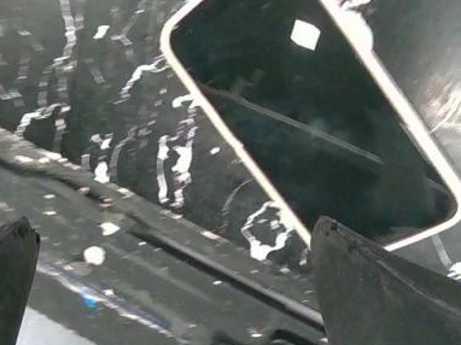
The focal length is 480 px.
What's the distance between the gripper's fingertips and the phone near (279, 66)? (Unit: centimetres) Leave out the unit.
10.1
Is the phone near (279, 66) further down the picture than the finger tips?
no
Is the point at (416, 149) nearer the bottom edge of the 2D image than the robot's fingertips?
no
